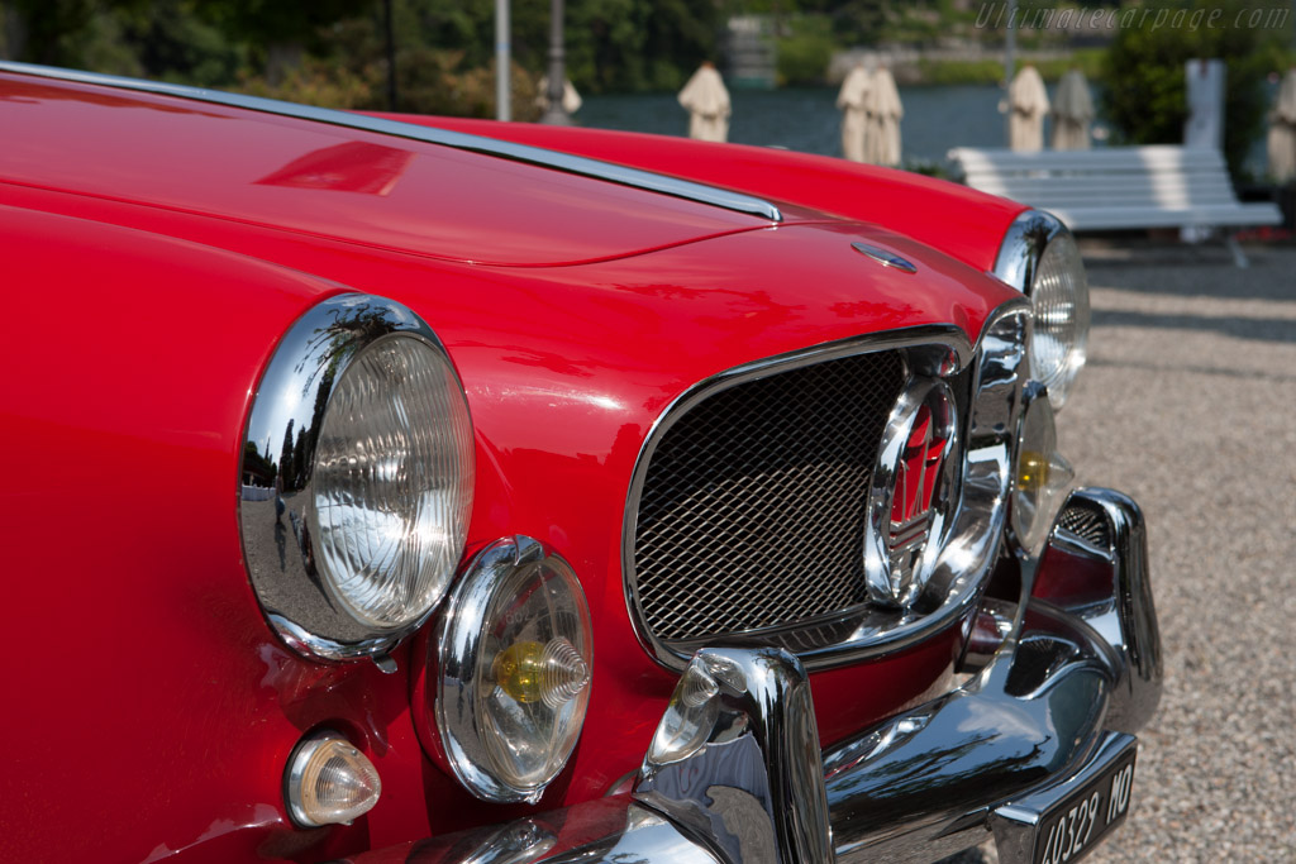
1. What's the depth of the surface at [923, 419] in this frame? Answer in cm. A rough figure will do. Leave out the unit.
149
2. What's the depth of the chrome headlight bezel @ [295, 488] in this frame? Answer in cm. A rough figure will do. Leave out the unit.
104
3. What's the depth of the chrome grille surround in this frame? Answer in cm. A rough figure will do. Leave out the unit.
157
4. What's the depth of the yellow fog lamp @ [510, 669] in this frame? Answer in cm. A rough figure will do. Leave out the unit.
117
5. What's the depth of the surface at [200, 530] in this frame? Answer in cm. A rough figure will do. Leave out the unit.
104
6. What's the depth of the surface at [461, 663] in this frame? Answer in cm. A rough figure will do. Leave out the unit.
114
7. Camera-to-surface at [1035, 697] range? Answer in cm. A rough figure will do. Leave out the unit.
152
8. The chrome grille surround @ [961, 531] to the chrome headlight bezel @ [295, 488], how far? Answer in cm. A rough figure will do. Leave out the unit.
68
